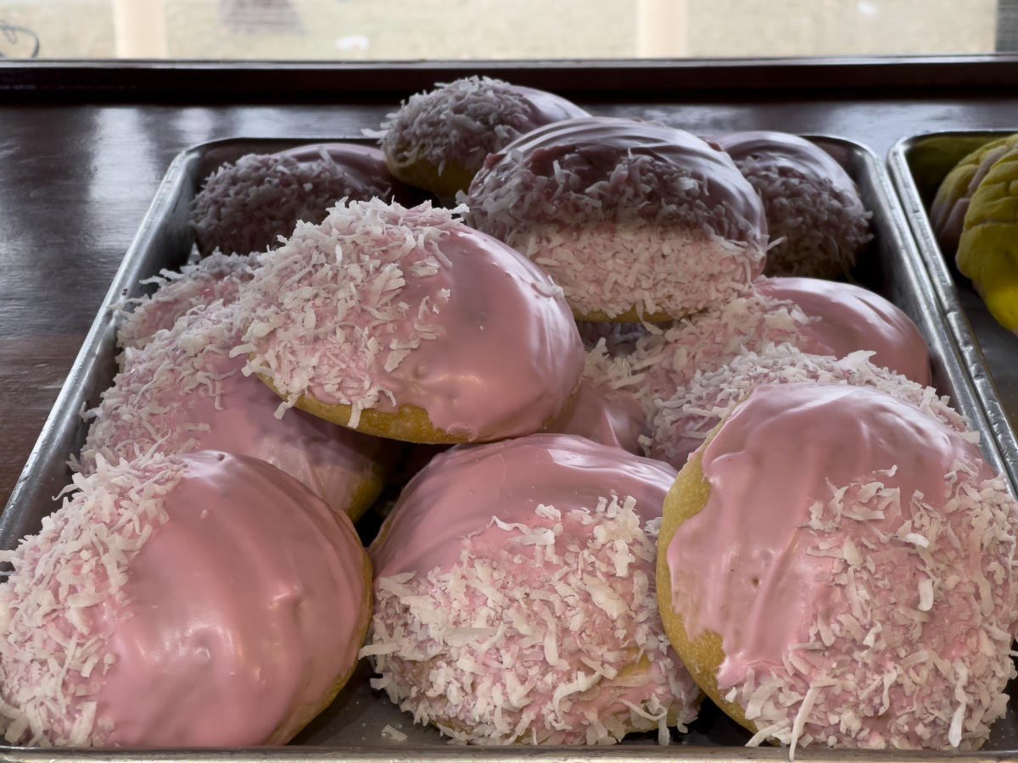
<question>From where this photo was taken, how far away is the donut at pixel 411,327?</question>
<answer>51.5cm</answer>
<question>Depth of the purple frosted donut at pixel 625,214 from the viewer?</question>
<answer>59.3cm</answer>
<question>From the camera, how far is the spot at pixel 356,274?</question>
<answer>52.0cm</answer>
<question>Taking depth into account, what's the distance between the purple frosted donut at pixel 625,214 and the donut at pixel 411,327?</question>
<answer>11.7cm</answer>
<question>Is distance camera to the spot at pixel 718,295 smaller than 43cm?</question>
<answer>No</answer>
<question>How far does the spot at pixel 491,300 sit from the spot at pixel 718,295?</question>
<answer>11.7cm</answer>
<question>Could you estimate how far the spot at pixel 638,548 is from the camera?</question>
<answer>49.9cm</answer>
